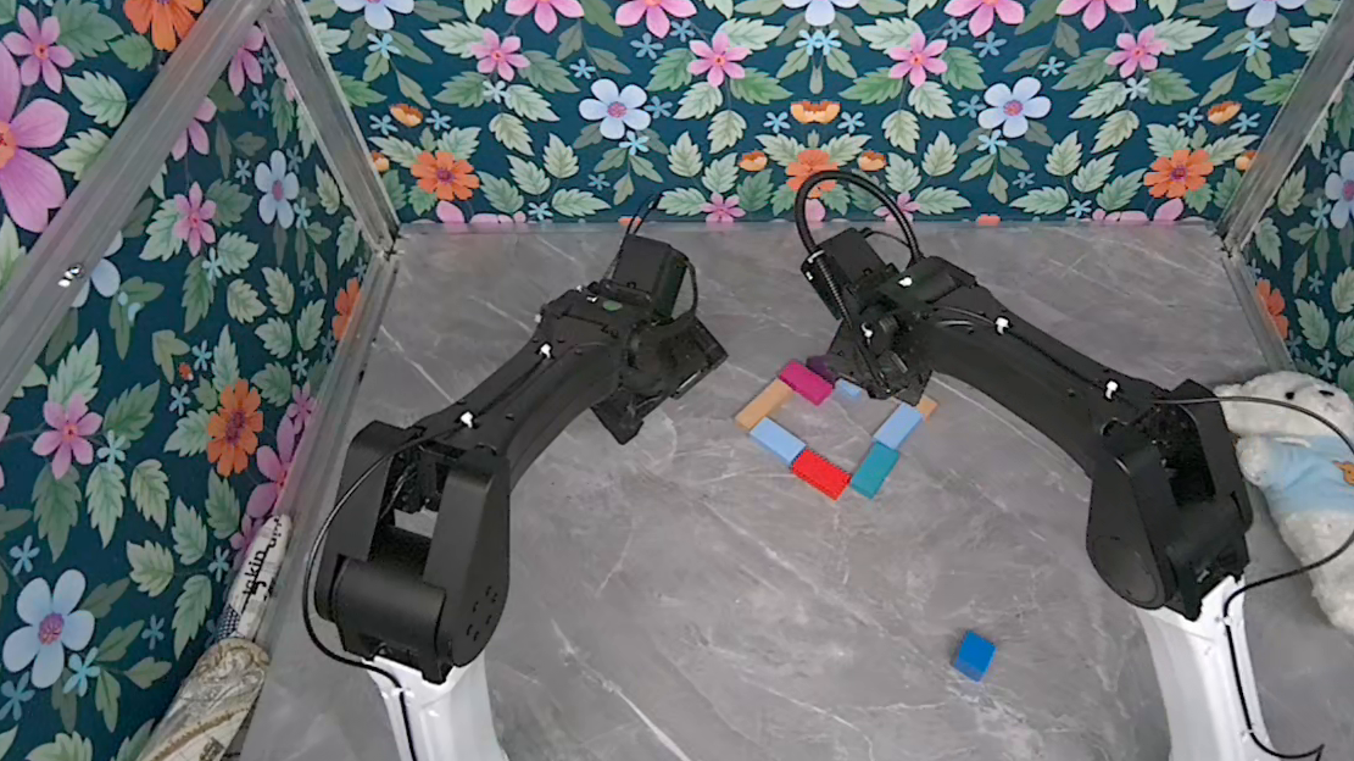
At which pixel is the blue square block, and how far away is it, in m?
(974, 657), 0.851 m
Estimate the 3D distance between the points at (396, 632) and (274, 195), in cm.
70.5
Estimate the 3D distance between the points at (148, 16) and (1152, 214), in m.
1.200
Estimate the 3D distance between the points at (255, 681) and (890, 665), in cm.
60.6
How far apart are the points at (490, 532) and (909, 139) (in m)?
0.813
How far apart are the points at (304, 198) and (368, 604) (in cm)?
73.2
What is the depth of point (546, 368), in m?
0.615
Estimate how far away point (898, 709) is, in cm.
83.7
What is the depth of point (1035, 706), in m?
0.837
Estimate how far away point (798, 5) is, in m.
1.009
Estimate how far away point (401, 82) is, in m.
1.088
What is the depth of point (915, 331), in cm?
69.0
